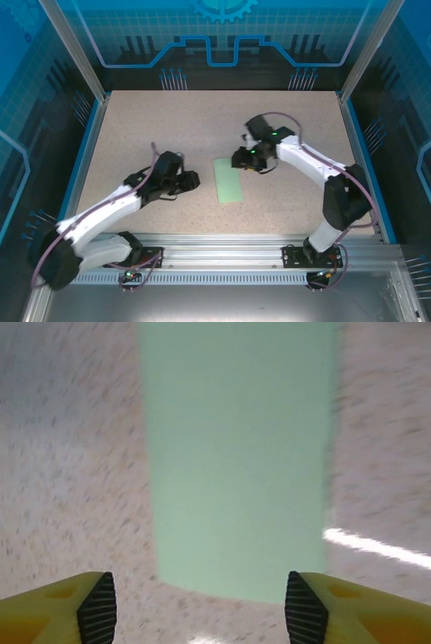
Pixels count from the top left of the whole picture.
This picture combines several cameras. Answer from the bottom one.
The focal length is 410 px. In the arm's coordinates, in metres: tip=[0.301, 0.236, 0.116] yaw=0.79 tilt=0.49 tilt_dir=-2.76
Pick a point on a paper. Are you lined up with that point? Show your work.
Paper: at (241, 385)
Spot straight below the gripper: (303, 456)
Offset right in the picture: about -0.030 m
Offset up in the picture: about 0.032 m
Picture right, in the arm's axes = (cos(yaw), sin(yaw)) = (cos(0.79), sin(0.79)) = (0.704, 0.710)
Picture up, in the arm's axes = (-sin(yaw), cos(yaw)) = (-0.710, 0.704)
Move = offset right * picture right + offset up * picture up = -0.030 * (0.704, 0.710) + 0.032 * (-0.710, 0.704) = (-0.044, 0.001) m
New position = tip + move = (0.301, 0.236) + (-0.044, 0.001) = (0.257, 0.237) m
Distance to move = sqrt((-0.044)^2 + 0.001^2) = 0.044 m
Lined up (within 0.02 m)? 0.044 >= 0.02, so no
